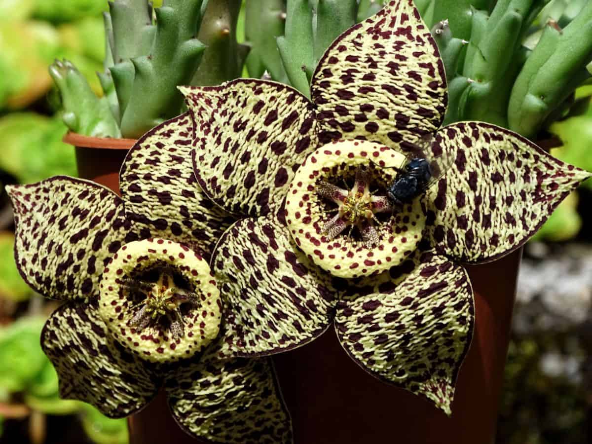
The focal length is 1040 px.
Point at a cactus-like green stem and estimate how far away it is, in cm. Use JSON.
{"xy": [106, 73], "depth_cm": 20.6}
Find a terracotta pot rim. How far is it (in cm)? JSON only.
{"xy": [98, 141], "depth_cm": 18.0}
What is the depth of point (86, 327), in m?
0.177
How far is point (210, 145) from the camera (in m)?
0.168
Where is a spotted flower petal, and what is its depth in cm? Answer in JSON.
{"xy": [412, 326], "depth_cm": 16.2}
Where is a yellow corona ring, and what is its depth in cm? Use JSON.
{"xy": [352, 210], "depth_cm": 16.0}
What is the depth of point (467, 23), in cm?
18.8
